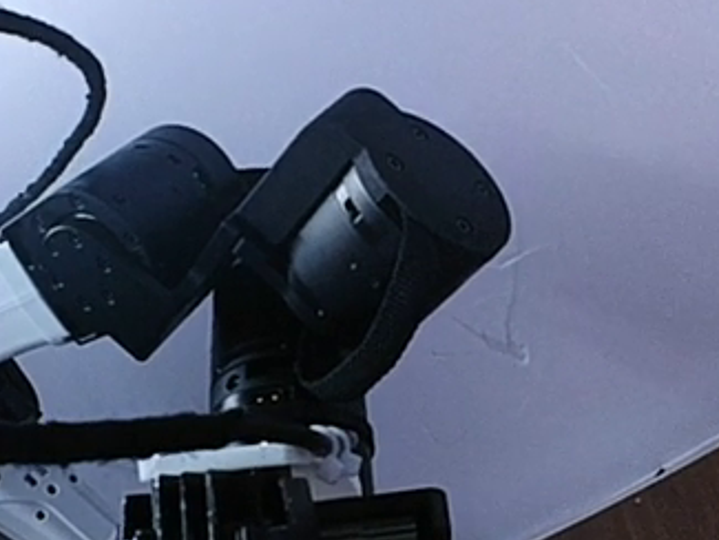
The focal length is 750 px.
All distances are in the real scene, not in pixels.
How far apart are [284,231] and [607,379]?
452 mm

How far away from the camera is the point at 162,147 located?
0.28 metres

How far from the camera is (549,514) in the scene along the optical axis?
61.9 cm

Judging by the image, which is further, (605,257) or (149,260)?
(605,257)

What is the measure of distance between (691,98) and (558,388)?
0.26m

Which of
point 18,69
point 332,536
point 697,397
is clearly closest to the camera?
point 332,536

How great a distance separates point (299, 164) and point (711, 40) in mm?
442

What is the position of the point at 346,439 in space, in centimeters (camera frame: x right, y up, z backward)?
(-0.4, -5.4, -23.8)

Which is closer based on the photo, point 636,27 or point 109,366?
point 636,27

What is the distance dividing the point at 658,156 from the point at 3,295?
18.70 inches

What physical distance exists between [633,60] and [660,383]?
0.876 ft

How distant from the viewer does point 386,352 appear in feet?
0.78

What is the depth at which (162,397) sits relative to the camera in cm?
65.4

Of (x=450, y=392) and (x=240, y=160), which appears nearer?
(x=240, y=160)

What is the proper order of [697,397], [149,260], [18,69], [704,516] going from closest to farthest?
[149,260] → [704,516] → [18,69] → [697,397]

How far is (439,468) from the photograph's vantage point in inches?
25.53

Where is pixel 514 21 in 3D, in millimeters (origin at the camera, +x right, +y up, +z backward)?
(116, 184, -529)

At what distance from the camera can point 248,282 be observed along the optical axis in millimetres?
270

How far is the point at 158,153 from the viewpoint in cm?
27.8

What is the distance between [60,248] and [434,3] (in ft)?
1.21

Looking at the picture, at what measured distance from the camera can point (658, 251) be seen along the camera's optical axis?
0.57m

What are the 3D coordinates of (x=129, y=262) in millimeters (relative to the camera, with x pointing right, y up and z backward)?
(-78, 3, -249)

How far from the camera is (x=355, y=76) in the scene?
548mm
